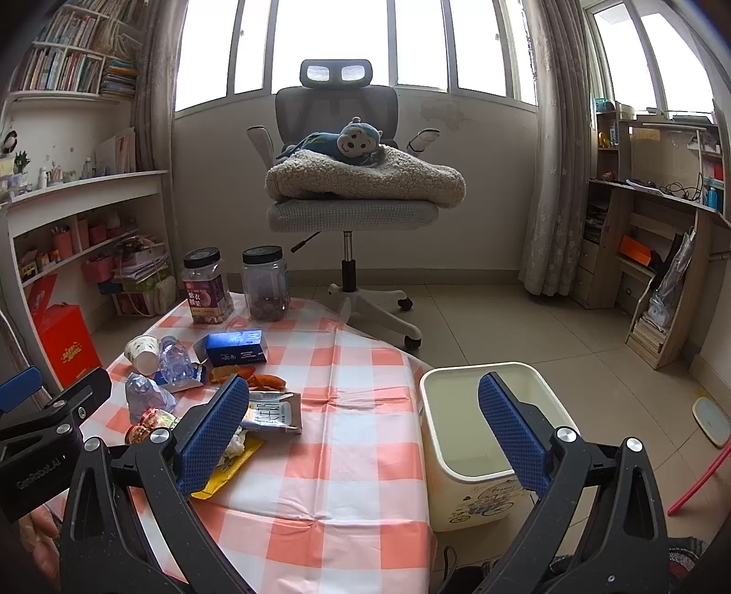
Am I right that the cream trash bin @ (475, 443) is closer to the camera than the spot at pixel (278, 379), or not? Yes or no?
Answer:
no
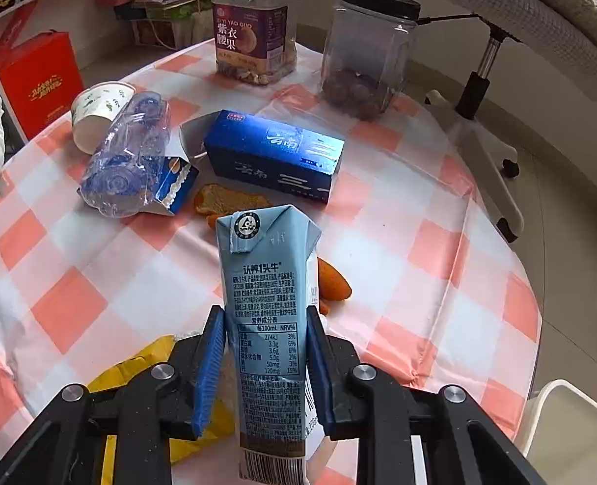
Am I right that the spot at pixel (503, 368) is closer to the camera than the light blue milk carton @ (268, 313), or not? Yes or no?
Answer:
no
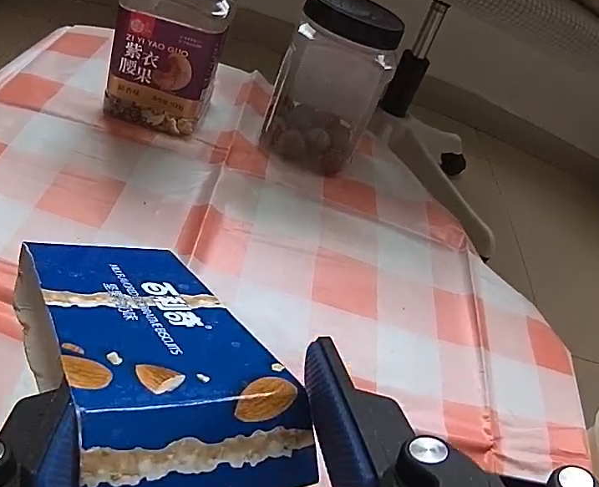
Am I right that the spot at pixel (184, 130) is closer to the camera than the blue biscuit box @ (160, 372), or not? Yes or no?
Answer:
no
